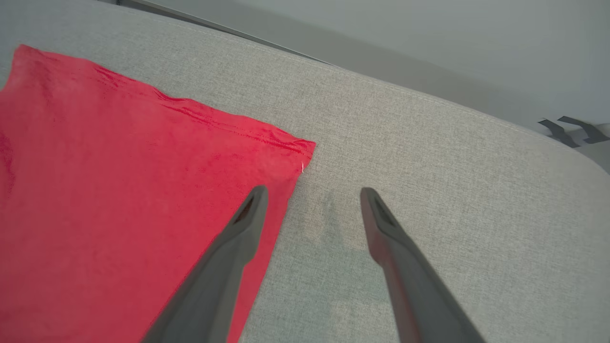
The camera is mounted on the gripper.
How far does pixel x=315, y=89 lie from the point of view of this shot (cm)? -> 24 cm
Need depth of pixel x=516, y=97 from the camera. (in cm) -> 39 cm
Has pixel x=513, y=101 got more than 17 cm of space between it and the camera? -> Yep
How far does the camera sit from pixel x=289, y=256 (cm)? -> 21 cm
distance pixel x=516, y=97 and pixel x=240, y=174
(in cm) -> 48 cm
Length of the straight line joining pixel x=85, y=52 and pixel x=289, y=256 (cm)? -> 29 cm
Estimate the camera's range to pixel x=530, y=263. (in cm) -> 22 cm
